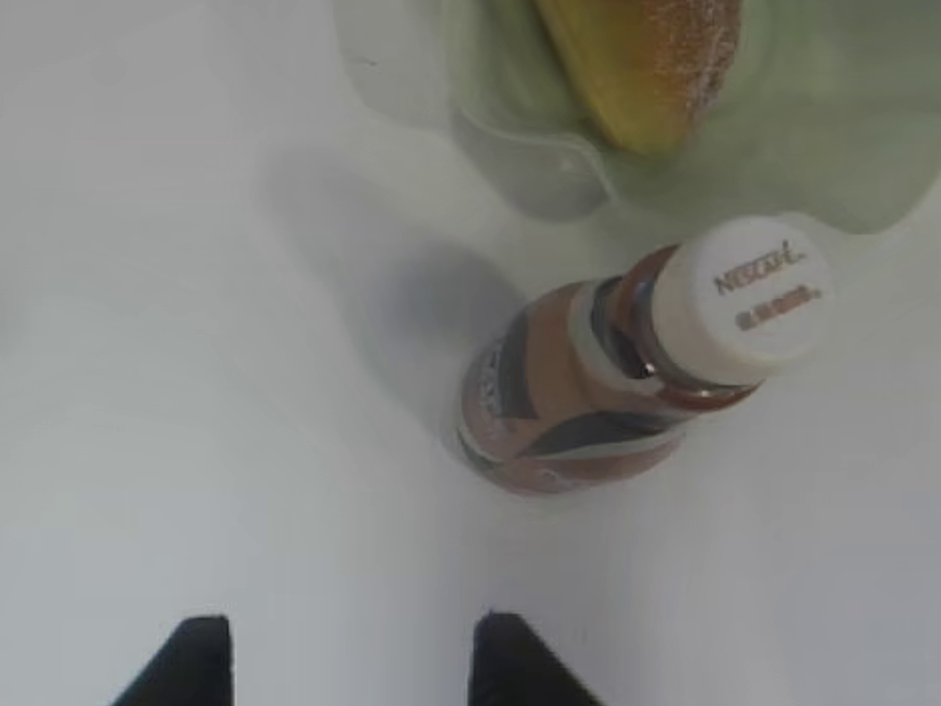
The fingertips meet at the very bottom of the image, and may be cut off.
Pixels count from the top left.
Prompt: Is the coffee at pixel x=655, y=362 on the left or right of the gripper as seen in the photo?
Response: right

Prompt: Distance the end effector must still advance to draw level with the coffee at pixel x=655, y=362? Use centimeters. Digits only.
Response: 10.5

